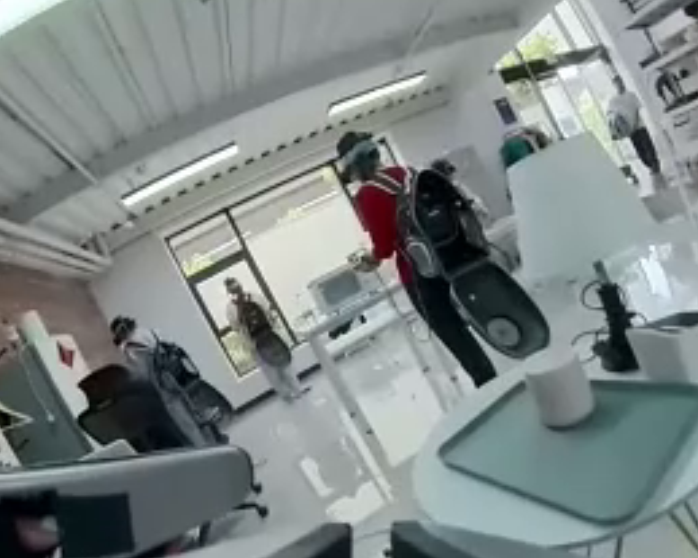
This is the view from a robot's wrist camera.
the cup seen at (567,389) z distance from camera: 1.6ft
depth at the spot at (257,98): 11.4ft
distance from camera to the spot at (189,276): 15.2ft
closer: the spot at (559,262) or the spot at (141,397): the spot at (559,262)
